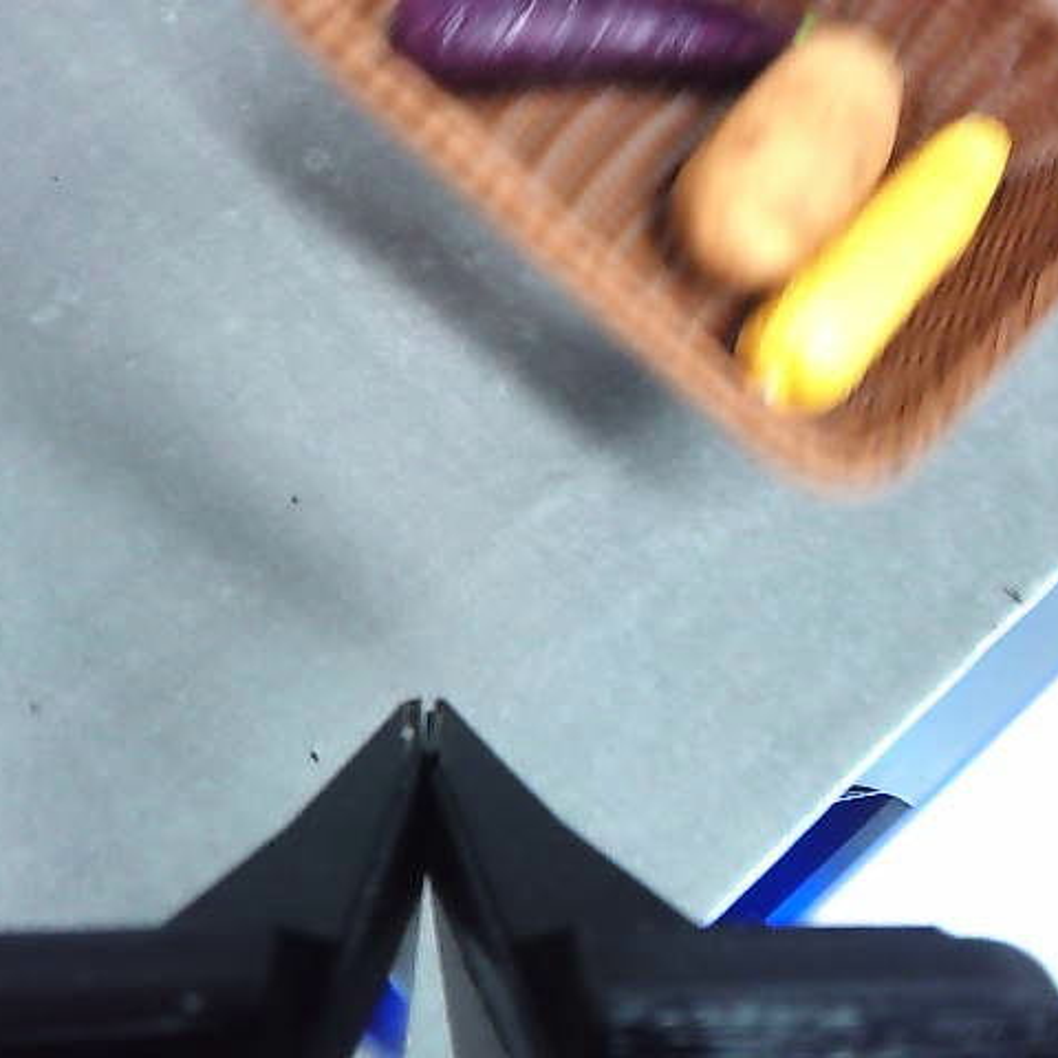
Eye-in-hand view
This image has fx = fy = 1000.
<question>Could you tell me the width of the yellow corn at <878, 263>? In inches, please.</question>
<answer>1.5 in</answer>
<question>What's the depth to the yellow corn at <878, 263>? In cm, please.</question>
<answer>35.6 cm</answer>
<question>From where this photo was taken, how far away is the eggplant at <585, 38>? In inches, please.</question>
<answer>15.8 in</answer>
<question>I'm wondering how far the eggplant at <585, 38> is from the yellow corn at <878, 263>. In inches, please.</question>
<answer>5.8 in</answer>
